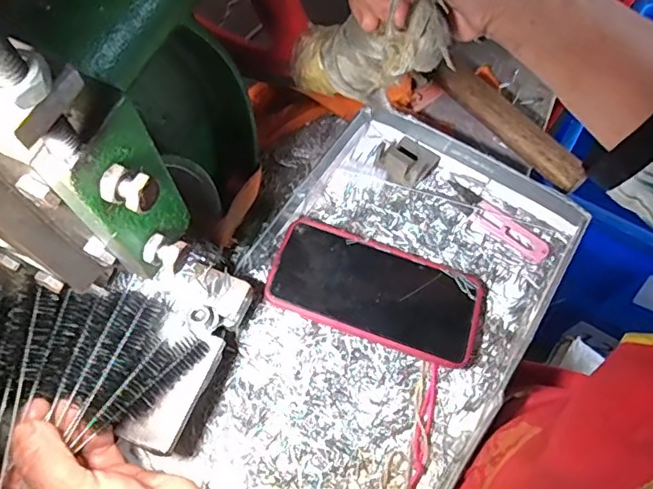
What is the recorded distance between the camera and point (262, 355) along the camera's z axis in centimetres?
39.8

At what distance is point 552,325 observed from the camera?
1026 mm

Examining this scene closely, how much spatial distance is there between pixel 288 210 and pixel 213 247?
7.9 centimetres

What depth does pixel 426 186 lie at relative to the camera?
0.477m

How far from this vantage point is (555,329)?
1.023 m

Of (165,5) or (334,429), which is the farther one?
(334,429)

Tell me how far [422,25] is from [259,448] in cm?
29.5

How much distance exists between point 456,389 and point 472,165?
0.190 meters

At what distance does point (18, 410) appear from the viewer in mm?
294

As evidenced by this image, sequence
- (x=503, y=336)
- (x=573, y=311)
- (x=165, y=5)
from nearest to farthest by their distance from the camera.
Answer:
(x=165, y=5) < (x=503, y=336) < (x=573, y=311)

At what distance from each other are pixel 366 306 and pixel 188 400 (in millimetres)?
143

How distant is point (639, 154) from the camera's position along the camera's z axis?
327mm

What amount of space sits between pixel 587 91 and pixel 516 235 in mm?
171

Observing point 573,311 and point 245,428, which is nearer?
point 245,428

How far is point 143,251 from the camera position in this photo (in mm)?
244

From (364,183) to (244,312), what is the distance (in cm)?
15.8

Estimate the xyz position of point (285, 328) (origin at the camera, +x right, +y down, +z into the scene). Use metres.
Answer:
(-0.031, 0.062, 0.403)

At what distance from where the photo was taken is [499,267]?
44.8 centimetres

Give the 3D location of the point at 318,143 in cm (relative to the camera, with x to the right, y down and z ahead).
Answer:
(-0.7, -9.4, 50.3)

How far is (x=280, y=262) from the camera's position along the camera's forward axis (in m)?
0.413

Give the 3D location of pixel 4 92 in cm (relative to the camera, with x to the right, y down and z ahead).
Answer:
(-8.5, -4.0, 14.3)

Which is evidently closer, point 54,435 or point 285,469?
point 54,435

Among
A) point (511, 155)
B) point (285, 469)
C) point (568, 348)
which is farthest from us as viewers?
point (568, 348)
